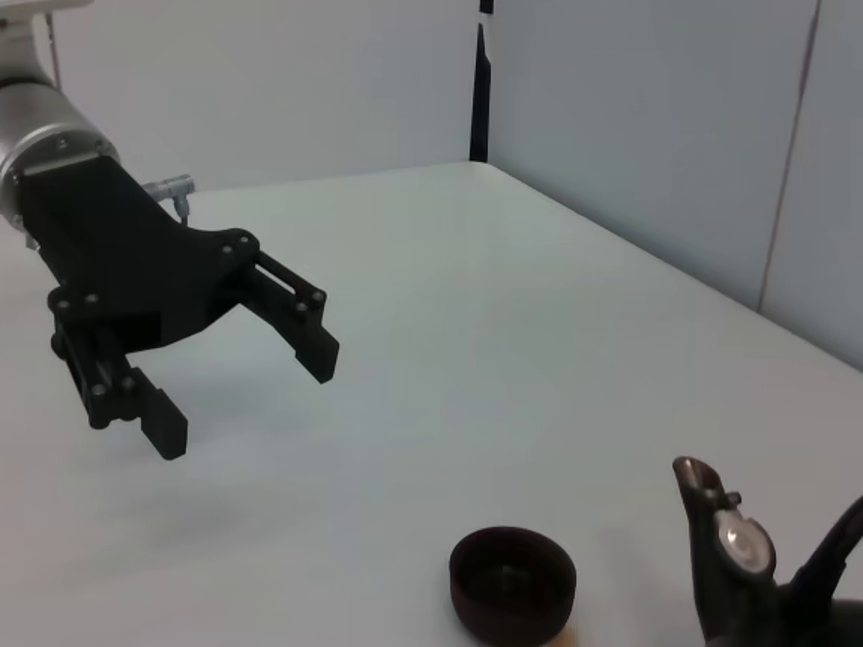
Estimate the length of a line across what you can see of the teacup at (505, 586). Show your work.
Real span: about 4.9 cm
Endpoints: (451, 586), (575, 586)
Span in pixels = 575 - 451 = 124 px
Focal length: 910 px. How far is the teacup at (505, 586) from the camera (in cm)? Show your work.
Depth = focal length * real span / span in pixels = 910 * 4.9 / 124 = 36.0 cm
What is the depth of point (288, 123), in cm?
86.2
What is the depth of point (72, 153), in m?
0.404
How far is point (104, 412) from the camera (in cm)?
34.3
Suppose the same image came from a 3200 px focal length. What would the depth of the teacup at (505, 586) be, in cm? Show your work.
Depth = focal length * real span / span in pixels = 3200 * 4.9 / 124 = 126.5 cm
